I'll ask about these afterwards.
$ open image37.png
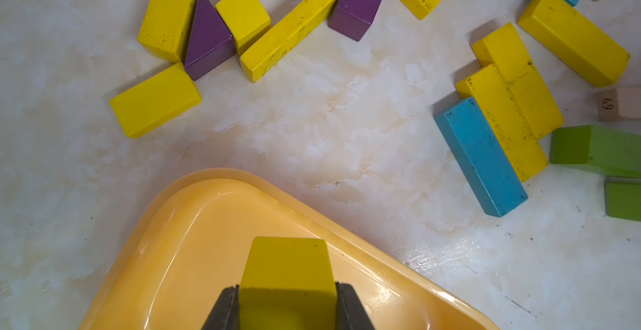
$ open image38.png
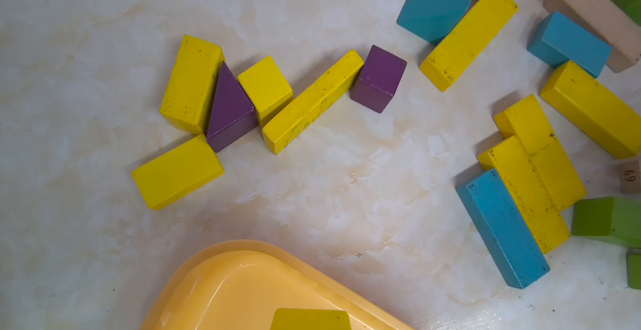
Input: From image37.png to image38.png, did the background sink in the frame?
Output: yes
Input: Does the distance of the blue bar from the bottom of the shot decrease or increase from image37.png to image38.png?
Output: decrease
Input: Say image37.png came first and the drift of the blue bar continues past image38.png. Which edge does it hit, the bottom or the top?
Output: the bottom
